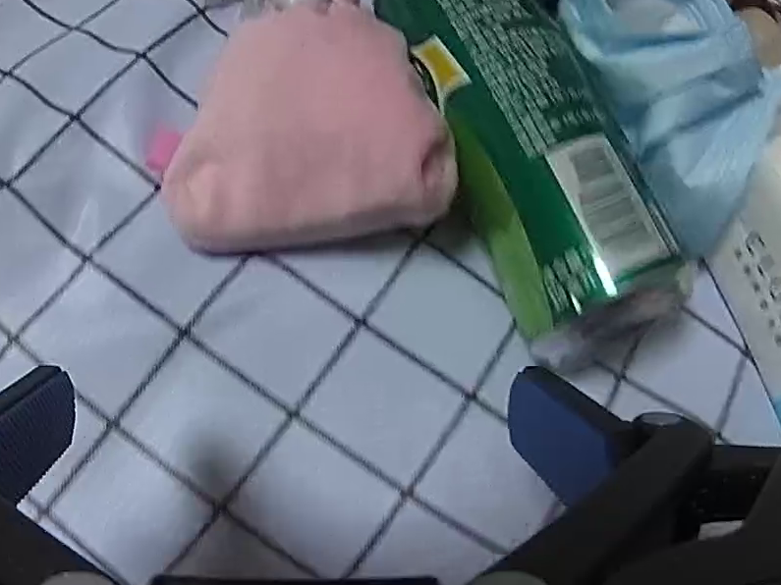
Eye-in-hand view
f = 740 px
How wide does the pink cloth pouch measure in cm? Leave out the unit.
8.5
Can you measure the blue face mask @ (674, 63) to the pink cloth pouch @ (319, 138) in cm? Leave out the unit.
11.4
